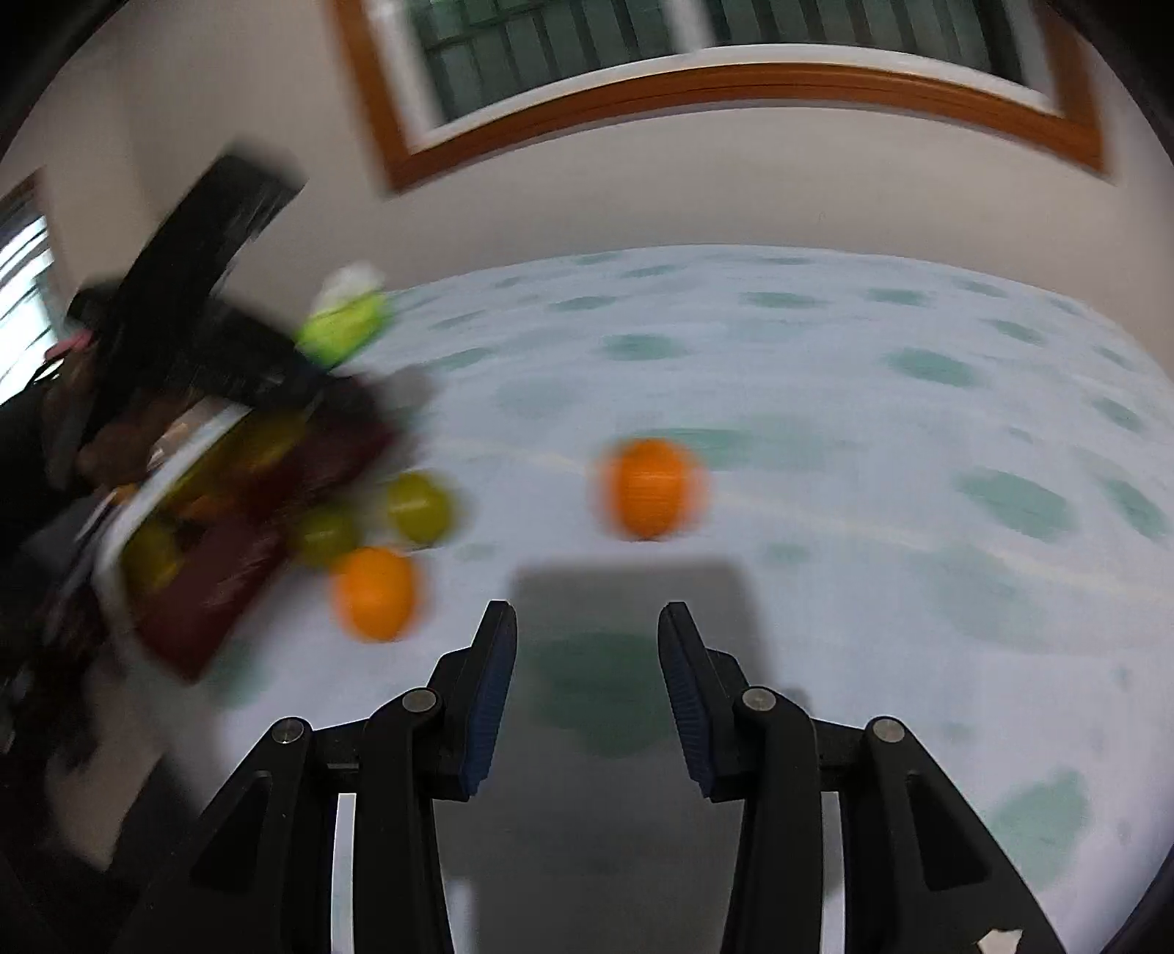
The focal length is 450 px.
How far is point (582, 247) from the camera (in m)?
0.79
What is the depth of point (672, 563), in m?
0.17
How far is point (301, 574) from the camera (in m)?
0.21
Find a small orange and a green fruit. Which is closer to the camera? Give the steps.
Small orange: at (376, 581), depth ≈ 15.7 cm
Green fruit: at (417, 501), depth ≈ 19.1 cm
Compare the depths: 15.7 < 19.1
Closer to the camera: small orange
